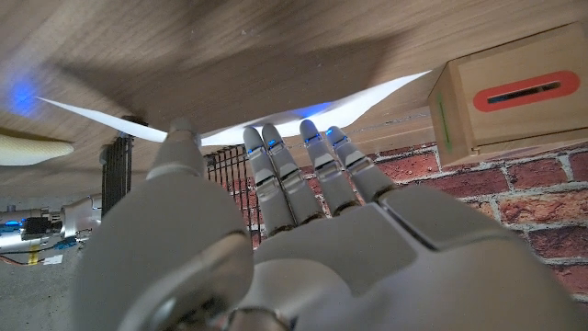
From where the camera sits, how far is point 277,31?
0.144 metres

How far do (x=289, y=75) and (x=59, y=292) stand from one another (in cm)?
103.5

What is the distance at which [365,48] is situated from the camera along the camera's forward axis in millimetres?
170

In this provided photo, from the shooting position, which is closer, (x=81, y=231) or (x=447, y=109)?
(x=447, y=109)

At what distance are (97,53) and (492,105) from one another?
31.9cm

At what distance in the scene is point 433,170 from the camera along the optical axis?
56.1cm

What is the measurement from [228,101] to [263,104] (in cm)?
3.9

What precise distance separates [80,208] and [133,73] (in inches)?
16.59

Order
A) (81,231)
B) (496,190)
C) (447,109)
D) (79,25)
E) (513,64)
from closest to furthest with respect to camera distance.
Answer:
(79,25), (513,64), (447,109), (81,231), (496,190)

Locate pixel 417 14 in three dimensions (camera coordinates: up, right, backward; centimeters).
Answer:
(10.1, 9.0, -14.4)

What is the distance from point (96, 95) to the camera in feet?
0.618

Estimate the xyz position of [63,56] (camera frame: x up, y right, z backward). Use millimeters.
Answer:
(72, -156, -143)

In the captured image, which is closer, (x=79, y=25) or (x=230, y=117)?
(x=79, y=25)

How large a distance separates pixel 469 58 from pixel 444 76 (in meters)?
0.026

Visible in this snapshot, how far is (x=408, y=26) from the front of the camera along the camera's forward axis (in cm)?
15.3

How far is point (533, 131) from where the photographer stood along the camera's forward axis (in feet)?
0.570

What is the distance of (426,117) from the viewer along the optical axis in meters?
0.357

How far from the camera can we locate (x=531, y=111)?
17.5cm

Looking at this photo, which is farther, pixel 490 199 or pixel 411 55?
pixel 490 199

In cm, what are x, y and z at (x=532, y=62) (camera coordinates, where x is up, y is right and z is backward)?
(8.5, 20.8, -17.7)

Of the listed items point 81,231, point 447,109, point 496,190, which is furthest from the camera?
point 496,190

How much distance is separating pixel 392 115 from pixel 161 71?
0.315 meters

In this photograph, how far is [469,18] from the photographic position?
6.06 inches
